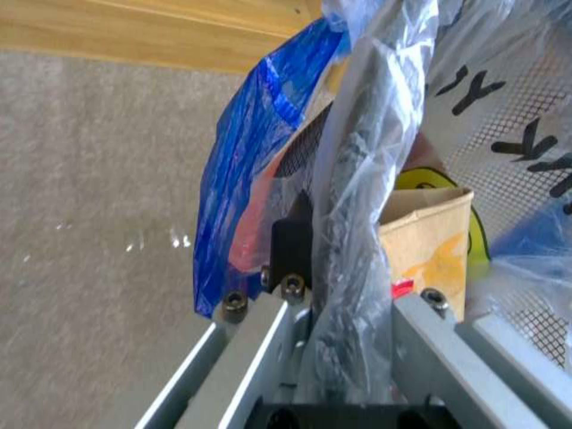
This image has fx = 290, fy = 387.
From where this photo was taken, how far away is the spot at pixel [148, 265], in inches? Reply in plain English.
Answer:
In camera coordinates, the spot at pixel [148, 265] has a depth of 16.3 in.
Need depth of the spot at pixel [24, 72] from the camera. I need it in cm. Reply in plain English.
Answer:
Measured from the camera, the spot at pixel [24, 72] is 42.9 cm away.
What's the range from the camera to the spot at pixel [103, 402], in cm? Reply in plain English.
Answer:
Along the camera's viewing axis, the spot at pixel [103, 402] is 34.2 cm out.
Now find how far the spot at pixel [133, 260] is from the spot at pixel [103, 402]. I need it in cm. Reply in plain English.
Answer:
The straight-line distance between the spot at pixel [103, 402] and the spot at pixel [133, 260] is 13.5 cm.
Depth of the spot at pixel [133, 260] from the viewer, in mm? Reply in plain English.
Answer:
The spot at pixel [133, 260] is at a depth of 406 mm.
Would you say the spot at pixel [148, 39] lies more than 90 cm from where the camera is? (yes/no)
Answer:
no
